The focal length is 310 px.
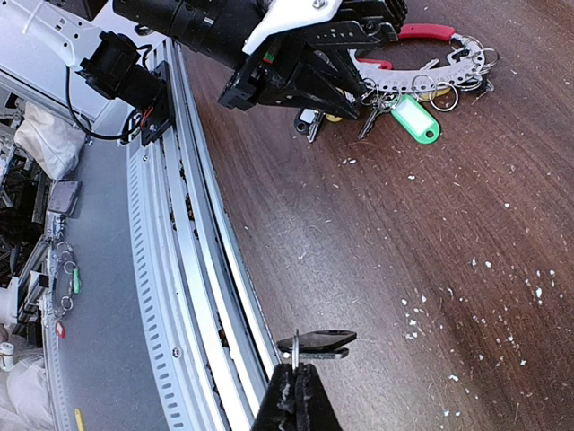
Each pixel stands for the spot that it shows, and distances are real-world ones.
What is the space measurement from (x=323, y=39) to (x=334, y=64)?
2.81 inches

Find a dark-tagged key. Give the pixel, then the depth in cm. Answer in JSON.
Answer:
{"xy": [323, 341], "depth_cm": 10.4}

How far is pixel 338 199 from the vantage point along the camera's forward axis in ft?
0.770

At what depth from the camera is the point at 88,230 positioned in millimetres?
457

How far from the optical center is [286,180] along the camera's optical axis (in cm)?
26.6

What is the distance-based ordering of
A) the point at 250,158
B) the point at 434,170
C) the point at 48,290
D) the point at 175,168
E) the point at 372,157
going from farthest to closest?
the point at 48,290
the point at 175,168
the point at 250,158
the point at 372,157
the point at 434,170

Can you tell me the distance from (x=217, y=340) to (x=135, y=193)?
0.831 feet

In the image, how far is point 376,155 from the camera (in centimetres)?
22.9

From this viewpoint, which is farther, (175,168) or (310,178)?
(175,168)

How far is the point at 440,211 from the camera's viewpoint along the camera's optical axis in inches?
7.53

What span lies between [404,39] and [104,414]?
0.583 meters

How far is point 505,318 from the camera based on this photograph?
0.488ft

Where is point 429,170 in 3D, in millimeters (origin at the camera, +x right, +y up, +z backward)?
(100, 31, -204)

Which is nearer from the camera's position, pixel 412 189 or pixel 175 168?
pixel 412 189

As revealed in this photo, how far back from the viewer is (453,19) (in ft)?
0.738

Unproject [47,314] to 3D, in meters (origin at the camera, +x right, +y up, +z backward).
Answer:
(-0.538, -0.224, -0.496)

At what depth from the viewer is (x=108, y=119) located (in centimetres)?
56.9
